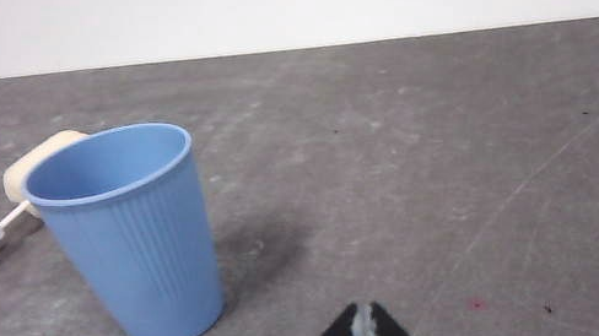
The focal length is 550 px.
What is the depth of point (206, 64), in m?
0.773
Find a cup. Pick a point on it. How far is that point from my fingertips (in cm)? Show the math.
Where the fingertips would meet: pixel (364, 317), depth: about 13.4 cm
Cup: pixel (128, 231), depth: about 26.0 cm
Ahead = object depth - fingertip depth = 26.0 - 13.4 = 12.6 cm
Right of the fingertips: about -11.0 cm
Down from the fingertips: about -1.6 cm
Total distance = sqrt(ahead^2 + right^2 + down^2) = sqrt(12.6^2 + (-11.0)^2 + (-1.6)^2) = 16.8 cm
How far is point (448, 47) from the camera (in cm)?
68.0
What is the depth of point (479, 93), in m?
0.544
